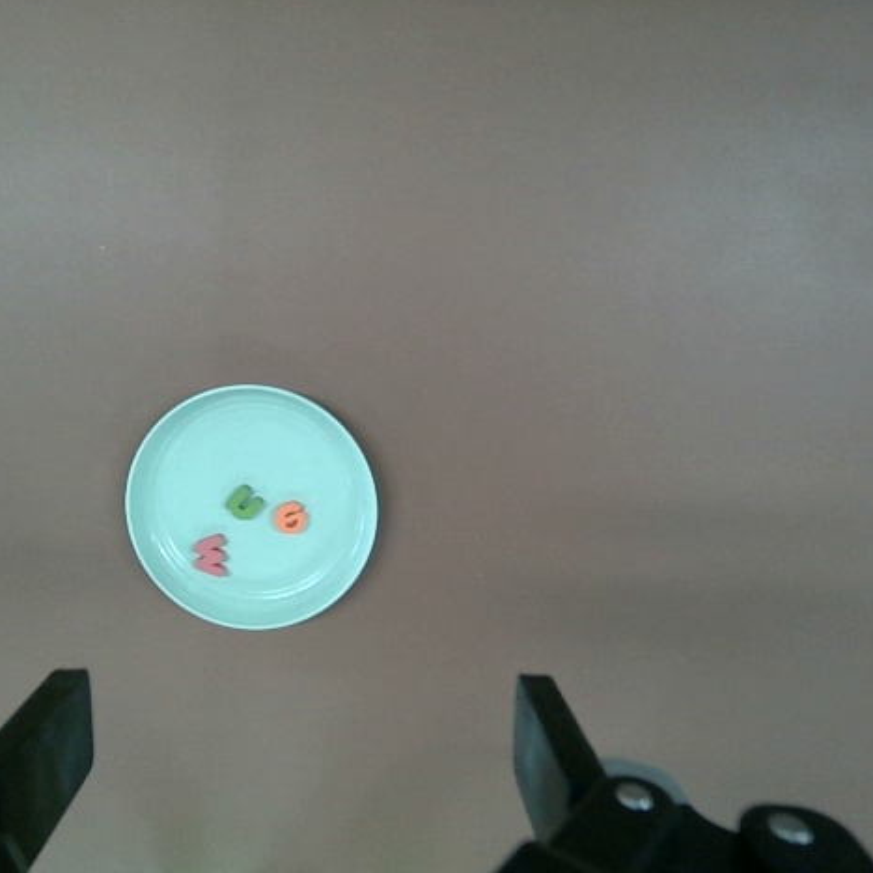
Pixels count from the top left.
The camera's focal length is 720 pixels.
Query: Measure the width of the blue plate at (271, 566) from the image. Round it.
Result: ~20 cm.
Query: distance camera the blue plate at (271, 566)
Round it.
Result: ~60 cm.
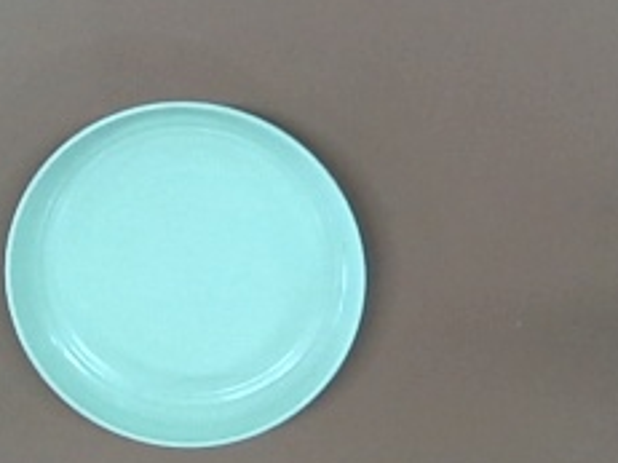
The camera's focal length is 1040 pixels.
Query: distance camera the blue plate at (183, 263)
Round it.
Result: ~59 cm.
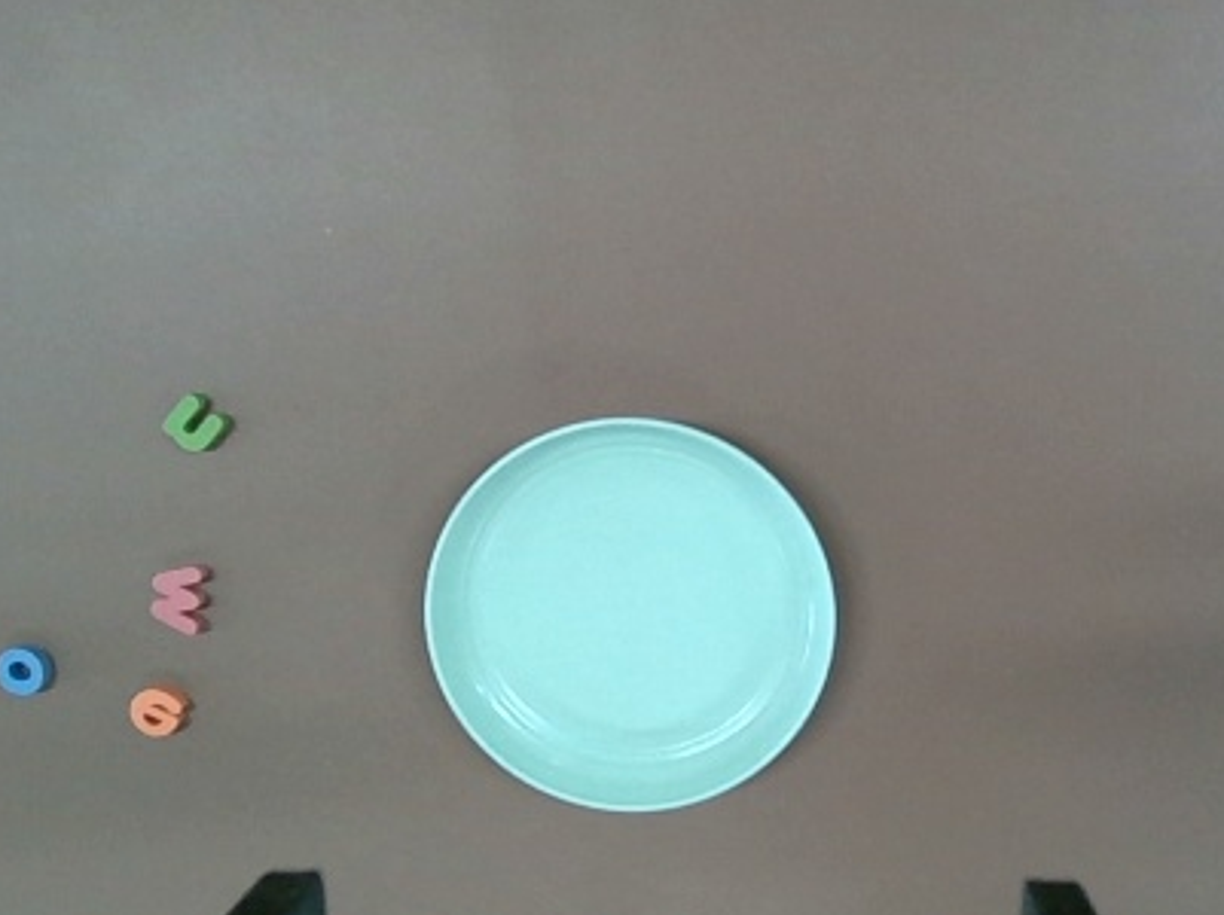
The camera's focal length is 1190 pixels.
Query: distance camera the blue plate at (627, 611)
Round it.
Result: ~59 cm.
